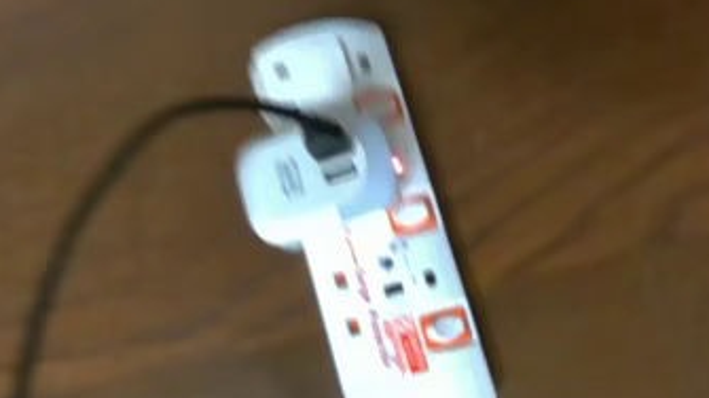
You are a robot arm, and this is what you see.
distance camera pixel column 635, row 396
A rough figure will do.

Roughly 315 mm from the viewpoint.

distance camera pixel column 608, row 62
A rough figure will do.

Roughly 351 mm from the viewpoint.

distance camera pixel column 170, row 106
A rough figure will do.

Roughly 382 mm from the viewpoint.

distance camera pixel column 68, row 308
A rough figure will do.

Roughly 367 mm from the viewpoint.

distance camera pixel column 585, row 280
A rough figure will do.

Roughly 330 mm from the viewpoint.

